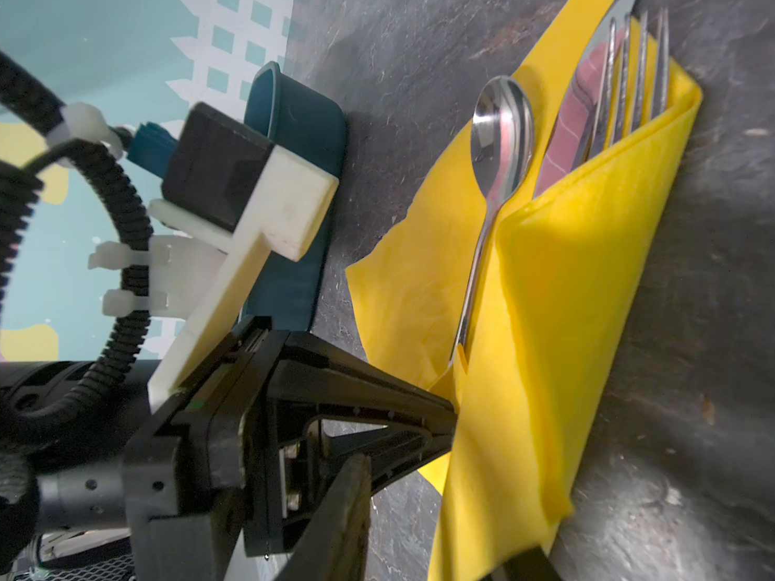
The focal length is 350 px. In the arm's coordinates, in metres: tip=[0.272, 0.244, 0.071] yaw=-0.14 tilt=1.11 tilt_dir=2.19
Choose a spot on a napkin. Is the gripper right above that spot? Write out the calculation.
Napkin: pixel (495, 505)
Where the gripper would land: (546, 450)
Error right in the image: about 0.028 m, ignoring height (the point only appears left of the landing spot because of the viewpoint)
Error up in the image: about 0.001 m
Image right, in the arm's axes = (cos(yaw), sin(yaw)) = (cos(-0.14), sin(-0.14)) = (0.990, -0.140)
Image up, in the arm's axes = (-sin(yaw), cos(yaw)) = (0.140, 0.990)
Move = error right * image right + error up * image up = 0.028 * (0.990, -0.140) + 0.001 * (0.140, 0.990) = (0.028, -0.003) m
Target = tip + move = (0.272, 0.244) + (0.028, -0.003) = (0.300, 0.241) m
Length of the move = sqrt(0.028^2 + (-0.003)^2) = 0.028 m
Lined up (within 0.02 m)? 0.028 >= 0.02, so no
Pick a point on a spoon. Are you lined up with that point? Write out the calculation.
Spoon: pixel (502, 137)
Where the gripper would land: (546, 450)
Error right in the image: about 0.003 m
Error up in the image: about 0.114 m
Image right, in the arm's axes = (cos(yaw), sin(yaw)) = (cos(-0.14), sin(-0.14)) = (0.990, -0.140)
Image up, in the arm's axes = (-sin(yaw), cos(yaw)) = (0.140, 0.990)
Move = error right * image right + error up * image up = 0.003 * (0.990, -0.140) + 0.114 * (0.140, 0.990) = (0.019, 0.112) m
Target = tip + move = (0.272, 0.244) + (0.019, 0.112) = (0.291, 0.356) m
Length of the move = sqrt(0.019^2 + 0.112^2) = 0.114 m
Lined up (within 0.02 m)? 0.114 >= 0.02, so no
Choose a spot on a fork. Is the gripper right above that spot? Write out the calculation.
Fork: pixel (613, 80)
Where the gripper would land: (546, 450)
Error right in the image: about 0.043 m
Error up in the image: about 0.114 m
Image right, in the arm's axes = (cos(yaw), sin(yaw)) = (cos(-0.14), sin(-0.14)) = (0.990, -0.140)
Image up, in the arm's axes = (-sin(yaw), cos(yaw)) = (0.140, 0.990)
Move = error right * image right + error up * image up = 0.043 * (0.990, -0.140) + 0.114 * (0.140, 0.990) = (0.059, 0.107) m
Target = tip + move = (0.272, 0.244) + (0.059, 0.107) = (0.331, 0.351) m
Length of the move = sqrt(0.059^2 + 0.107^2) = 0.122 m
Lined up (within 0.02 m)? 0.122 >= 0.02, so no
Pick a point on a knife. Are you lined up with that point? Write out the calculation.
Knife: pixel (564, 156)
Where the gripper would land: (546, 450)
Error right in the image: about 0.024 m
Error up in the image: about 0.098 m
Image right, in the arm's axes = (cos(yaw), sin(yaw)) = (cos(-0.14), sin(-0.14)) = (0.990, -0.140)
Image up, in the arm's axes = (-sin(yaw), cos(yaw)) = (0.140, 0.990)
Move = error right * image right + error up * image up = 0.024 * (0.990, -0.140) + 0.098 * (0.140, 0.990) = (0.037, 0.094) m
Target = tip + move = (0.272, 0.244) + (0.037, 0.094) = (0.309, 0.338) m
Length of the move = sqrt(0.037^2 + 0.094^2) = 0.101 m
Lined up (within 0.02 m)? 0.101 >= 0.02, so no
